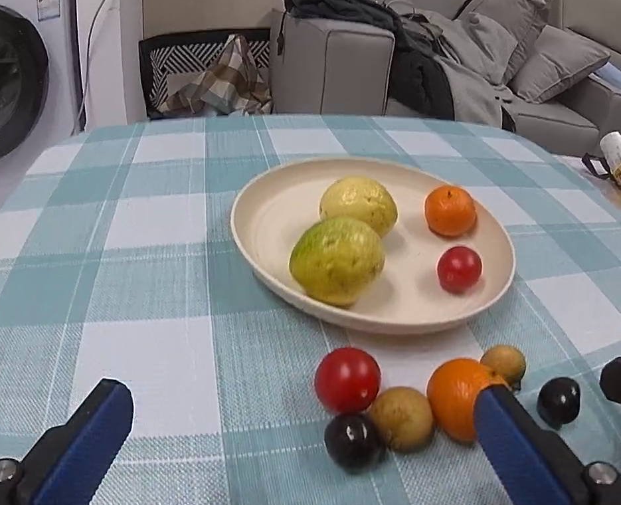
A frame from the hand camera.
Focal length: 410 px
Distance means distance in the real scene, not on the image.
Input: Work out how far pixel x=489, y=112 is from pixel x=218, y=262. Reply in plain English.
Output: Between pixel x=489, y=112 and pixel x=218, y=262, the distance is 1027mm.
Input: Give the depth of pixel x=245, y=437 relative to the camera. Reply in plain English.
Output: In this image, the depth of pixel x=245, y=437 is roughly 167mm.
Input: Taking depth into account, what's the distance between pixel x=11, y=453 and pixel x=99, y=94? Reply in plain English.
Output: The distance of pixel x=11, y=453 from pixel x=99, y=94 is about 1103mm.
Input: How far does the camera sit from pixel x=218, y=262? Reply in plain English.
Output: Looking through the camera, pixel x=218, y=262 is about 263mm away.
